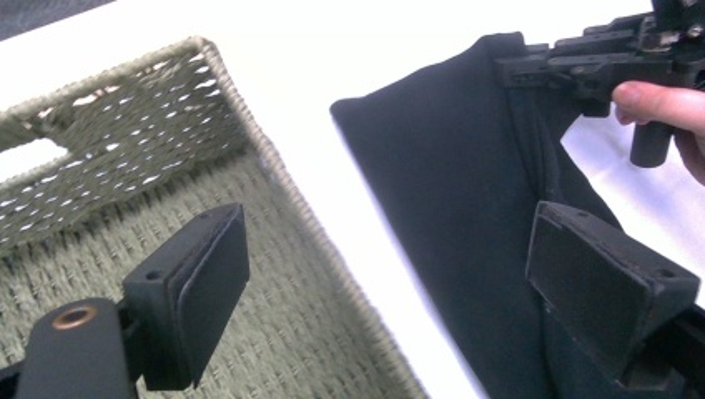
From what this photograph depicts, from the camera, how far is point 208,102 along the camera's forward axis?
0.203 m

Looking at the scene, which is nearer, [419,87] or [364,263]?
[364,263]

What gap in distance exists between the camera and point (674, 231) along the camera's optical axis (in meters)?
0.302

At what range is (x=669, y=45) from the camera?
0.741ft

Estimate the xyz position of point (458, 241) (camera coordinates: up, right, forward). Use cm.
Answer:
(-3.3, 8.1, 27.8)

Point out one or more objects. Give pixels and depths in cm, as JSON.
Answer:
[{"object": "basket", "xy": [125, 150], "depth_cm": 20.4}, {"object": "cloth", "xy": [449, 167], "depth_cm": 29.3}]

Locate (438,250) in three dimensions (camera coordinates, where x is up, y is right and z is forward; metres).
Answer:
(-0.039, 0.065, 0.275)

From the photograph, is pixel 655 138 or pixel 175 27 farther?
pixel 175 27

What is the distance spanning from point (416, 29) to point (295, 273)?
23.8 centimetres

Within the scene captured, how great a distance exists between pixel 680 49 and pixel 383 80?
0.197 m

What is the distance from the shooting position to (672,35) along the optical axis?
22.2 centimetres

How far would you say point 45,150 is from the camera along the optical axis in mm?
262

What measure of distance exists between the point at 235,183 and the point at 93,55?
0.180 meters

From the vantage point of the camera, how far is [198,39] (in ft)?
0.537

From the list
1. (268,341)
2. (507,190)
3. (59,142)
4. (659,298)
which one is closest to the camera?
(659,298)

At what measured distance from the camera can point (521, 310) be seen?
27.0cm

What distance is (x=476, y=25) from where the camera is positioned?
332 mm

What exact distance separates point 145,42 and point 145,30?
12 mm
